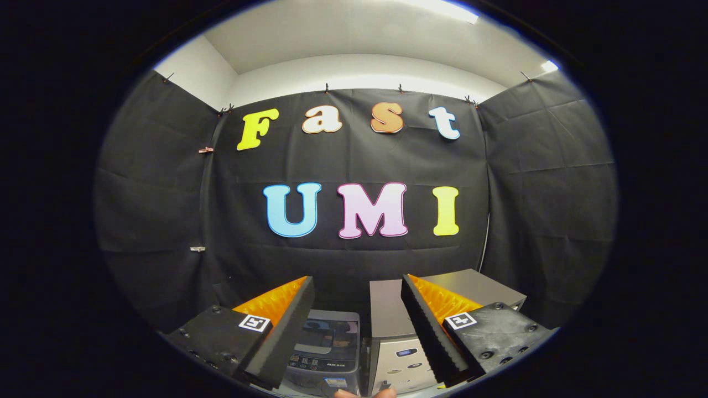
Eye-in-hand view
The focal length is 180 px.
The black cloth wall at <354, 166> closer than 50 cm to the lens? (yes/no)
No.

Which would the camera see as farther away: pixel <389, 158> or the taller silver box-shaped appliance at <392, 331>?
I'd go with pixel <389, 158>.

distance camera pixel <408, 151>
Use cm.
95.2 cm, roughly.

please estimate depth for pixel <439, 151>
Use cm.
Close to 94.8 cm.

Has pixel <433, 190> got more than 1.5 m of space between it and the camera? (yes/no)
No.

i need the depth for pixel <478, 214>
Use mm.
About 911 mm.

